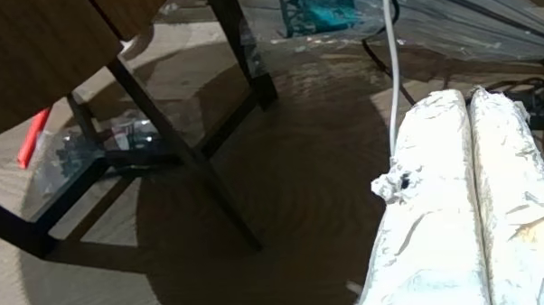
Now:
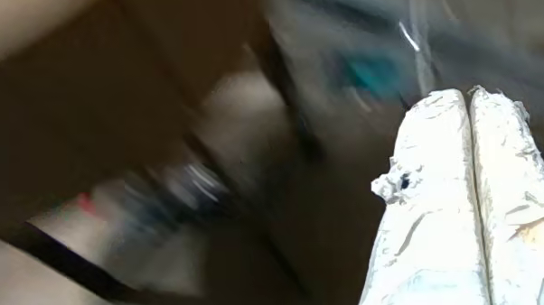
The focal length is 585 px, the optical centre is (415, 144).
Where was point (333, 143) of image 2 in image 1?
[289, 87]
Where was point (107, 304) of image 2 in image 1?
[39, 259]
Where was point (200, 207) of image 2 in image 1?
[142, 154]
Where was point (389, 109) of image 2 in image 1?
[349, 51]
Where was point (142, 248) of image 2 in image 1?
[78, 198]
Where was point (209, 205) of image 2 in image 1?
[152, 152]
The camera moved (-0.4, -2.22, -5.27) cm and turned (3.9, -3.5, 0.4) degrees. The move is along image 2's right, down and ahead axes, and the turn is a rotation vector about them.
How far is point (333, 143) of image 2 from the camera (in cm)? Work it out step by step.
In image 1: (289, 87)
Lens distortion: small
Without the rotation = (289, 87) rotated by (-3.9, 3.5, -0.4) degrees = (326, 128)
Disparity in y = 128 - 143 = -15 px
Pixels from centre = 128 - 144 = -16 px
Depth = (focal length * move down - pixels from centre * move ahead) / disparity = (585 * (-2.22) - (-16) * (-5.27)) / (-15) = (-1298.7 - 84.32) / (-15) = -1383.02 / (-15) = 92.2 cm
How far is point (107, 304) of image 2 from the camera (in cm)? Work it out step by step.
In image 1: (39, 259)
Lens distortion: small
Without the rotation = (39, 259) rotated by (-3.9, 3.5, -0.4) degrees = (83, 298)
Disparity in x = 83 - 107 = -24 px
Pixels from centre = 83 - 415 = -332 px
Depth = (focal length * move right - pixels from centre * move ahead) / disparity = (585 * (-0.4) - (-332) * (-5.27)) / (-24) = (-234 - 1749.64) / (-24) = -1983.64 / (-24) = 82.7 cm
